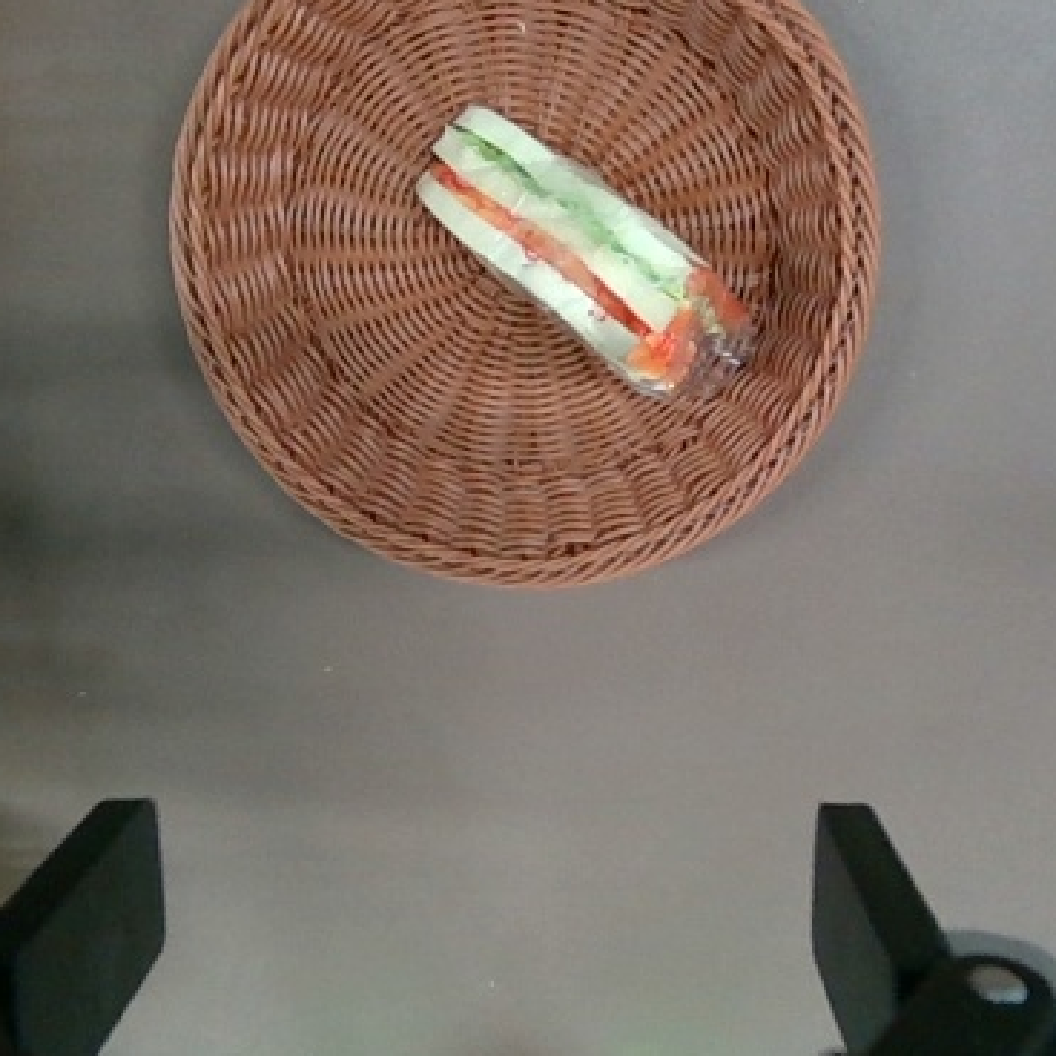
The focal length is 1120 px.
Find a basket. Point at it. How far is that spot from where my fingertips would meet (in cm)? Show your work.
Where the fingertips would meet: at (496, 819), depth ≈ 16.3 cm
Basket: at (414, 403), depth ≈ 52.1 cm
Forward = object depth − fingertip depth = 52.1 − 16.3 = 35.8 cm
Right of the fingertips ≈ -6.5 cm
Down from the fingertips ≈ -8.0 cm
Distance = √(forward² + right² + down²) = √(35.8² + (-6.5)² + (-8.0)²) = 37.3 cm
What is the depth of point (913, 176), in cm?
49.3
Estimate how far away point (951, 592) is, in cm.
55.0
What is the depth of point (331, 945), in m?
0.631
